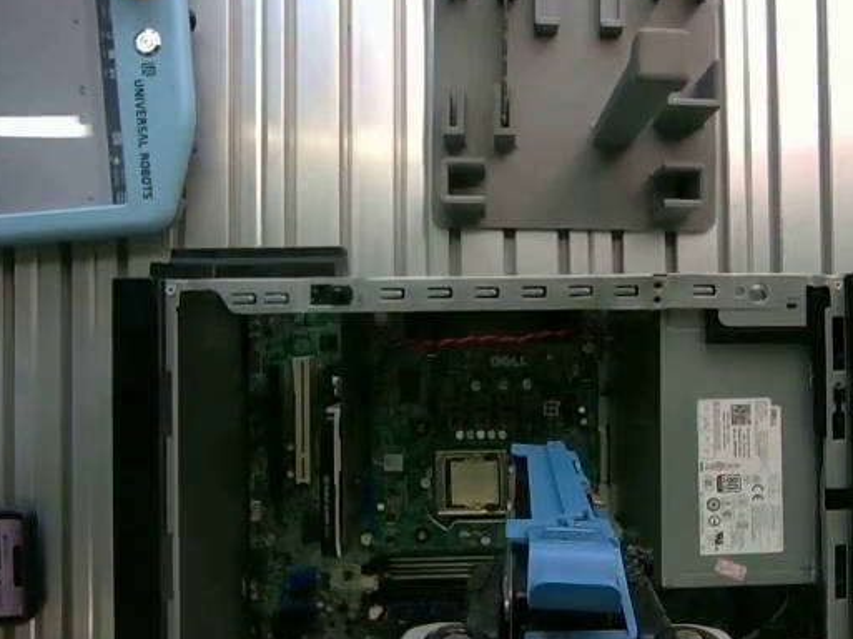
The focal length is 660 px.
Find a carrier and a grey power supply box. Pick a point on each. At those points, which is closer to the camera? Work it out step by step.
Carrier: at (562, 543), depth ≈ 14.2 cm
Grey power supply box: at (737, 458), depth ≈ 32.8 cm
Compare the depths: 14.2 < 32.8
Answer: carrier
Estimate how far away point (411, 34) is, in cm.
47.9
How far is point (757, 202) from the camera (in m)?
0.49
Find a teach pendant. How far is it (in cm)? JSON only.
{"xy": [72, 75], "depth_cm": 43.7}
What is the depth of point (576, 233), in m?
0.48
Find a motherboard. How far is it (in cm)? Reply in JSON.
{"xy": [473, 458], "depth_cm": 45.7}
